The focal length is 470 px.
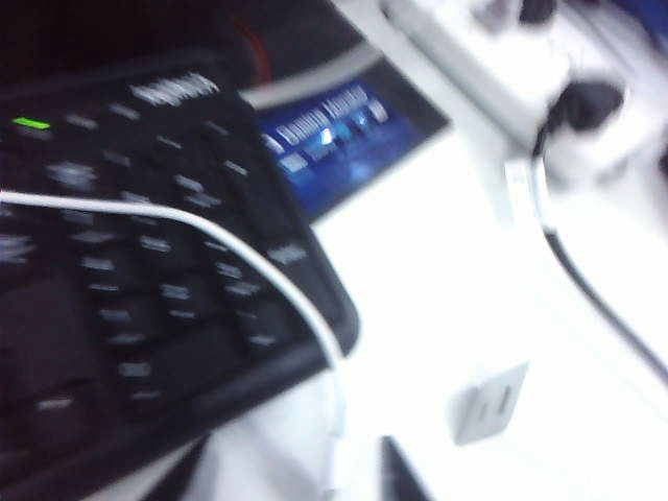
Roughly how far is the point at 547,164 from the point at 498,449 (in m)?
0.161

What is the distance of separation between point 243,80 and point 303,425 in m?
0.181

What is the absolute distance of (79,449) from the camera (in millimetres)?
136

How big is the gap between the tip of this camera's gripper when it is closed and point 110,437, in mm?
75

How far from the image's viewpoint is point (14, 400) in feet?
0.450

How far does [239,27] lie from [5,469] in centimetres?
24.5

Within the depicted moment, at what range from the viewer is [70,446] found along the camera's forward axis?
0.446ft

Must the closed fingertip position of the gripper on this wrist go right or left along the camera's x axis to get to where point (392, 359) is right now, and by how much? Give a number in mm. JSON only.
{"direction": "right", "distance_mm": 31}

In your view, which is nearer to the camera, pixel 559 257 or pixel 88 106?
pixel 88 106

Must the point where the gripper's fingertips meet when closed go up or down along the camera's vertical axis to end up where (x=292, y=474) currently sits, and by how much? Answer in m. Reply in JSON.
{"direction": "down", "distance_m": 0.044}

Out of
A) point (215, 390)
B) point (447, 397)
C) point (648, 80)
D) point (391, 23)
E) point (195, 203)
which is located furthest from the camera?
point (648, 80)

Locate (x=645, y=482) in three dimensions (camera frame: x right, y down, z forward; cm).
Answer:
(12.9, 9.9, 20.2)

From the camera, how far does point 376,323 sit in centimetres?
21.4

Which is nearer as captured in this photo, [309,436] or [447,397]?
[309,436]

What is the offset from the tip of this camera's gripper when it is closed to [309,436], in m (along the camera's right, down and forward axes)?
(-0.004, 0.033, 0.088)

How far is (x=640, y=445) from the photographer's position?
0.211 m

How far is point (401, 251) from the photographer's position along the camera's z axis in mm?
237

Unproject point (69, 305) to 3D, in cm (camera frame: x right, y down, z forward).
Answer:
(-8.7, 1.7, 15.2)

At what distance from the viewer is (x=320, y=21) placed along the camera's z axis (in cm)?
30.6

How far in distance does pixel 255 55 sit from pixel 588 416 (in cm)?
25.2

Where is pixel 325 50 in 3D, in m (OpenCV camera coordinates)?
(-0.011, -0.123, 0.292)

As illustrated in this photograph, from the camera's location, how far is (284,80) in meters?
0.268

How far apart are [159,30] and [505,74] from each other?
0.633ft

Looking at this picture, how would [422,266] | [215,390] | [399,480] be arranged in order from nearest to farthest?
[399,480], [215,390], [422,266]

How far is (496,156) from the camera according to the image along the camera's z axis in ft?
0.952

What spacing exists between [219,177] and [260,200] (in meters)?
0.018

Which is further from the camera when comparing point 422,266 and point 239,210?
point 422,266
